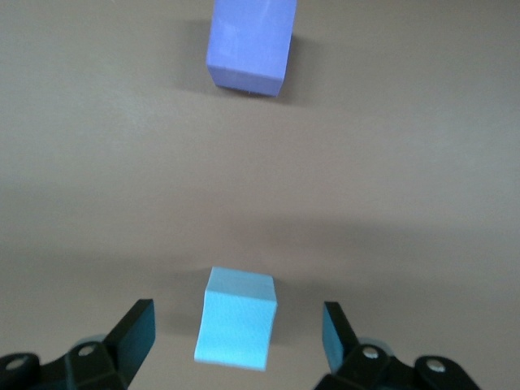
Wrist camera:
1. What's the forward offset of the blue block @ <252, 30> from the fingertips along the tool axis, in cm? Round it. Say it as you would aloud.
Nine centimetres.
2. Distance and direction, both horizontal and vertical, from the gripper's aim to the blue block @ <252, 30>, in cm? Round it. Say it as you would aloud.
Zero centimetres to the right, seventeen centimetres up.
